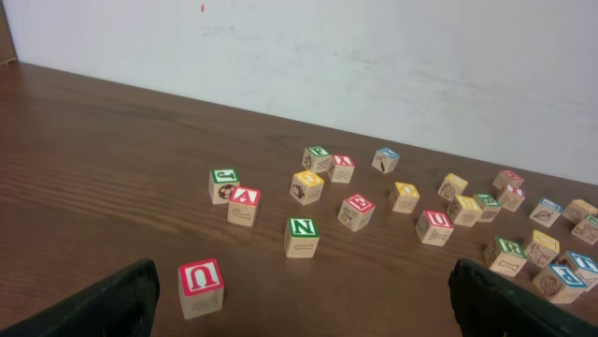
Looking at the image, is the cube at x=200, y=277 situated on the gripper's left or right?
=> left
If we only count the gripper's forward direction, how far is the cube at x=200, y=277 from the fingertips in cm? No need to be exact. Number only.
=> 11
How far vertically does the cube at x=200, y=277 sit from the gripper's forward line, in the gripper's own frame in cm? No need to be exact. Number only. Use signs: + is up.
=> -11
